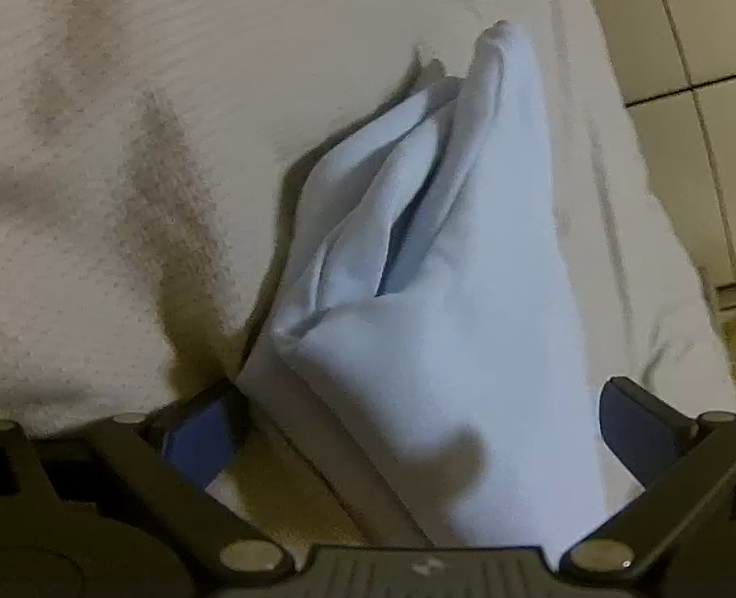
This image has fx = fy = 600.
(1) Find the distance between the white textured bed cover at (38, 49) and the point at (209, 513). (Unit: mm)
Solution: I get 97 millimetres.
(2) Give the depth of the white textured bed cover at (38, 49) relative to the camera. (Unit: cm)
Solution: 10.4 centimetres from the camera.
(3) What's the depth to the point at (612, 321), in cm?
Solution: About 60.0 centimetres.
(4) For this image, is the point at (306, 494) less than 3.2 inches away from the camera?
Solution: no
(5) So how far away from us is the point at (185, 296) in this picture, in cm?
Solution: Depth: 13.5 centimetres.
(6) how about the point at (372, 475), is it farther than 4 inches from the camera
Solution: yes
